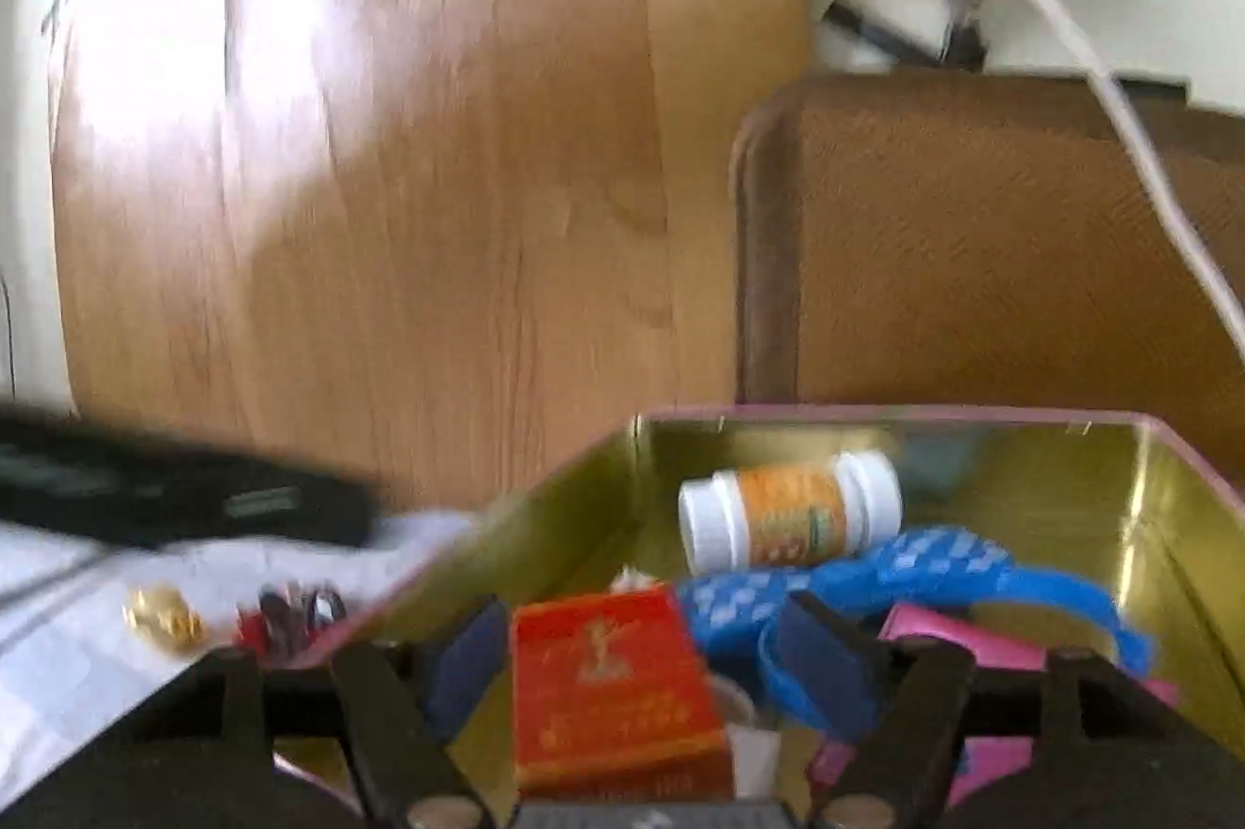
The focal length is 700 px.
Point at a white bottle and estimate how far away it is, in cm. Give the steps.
Pixel: (840, 507)
Endpoints: (682, 530), (901, 497)
Apparent size = sqrt((901 - 682)^2 + (530 - 497)^2) = 221 px
True size: about 10.9 cm
Distance from the camera = focal length * true size / apparent size = 700 * 10.9 / 221 = 34.5 cm
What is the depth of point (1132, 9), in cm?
28.4
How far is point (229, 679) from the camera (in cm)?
7.2
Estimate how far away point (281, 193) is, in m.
0.430
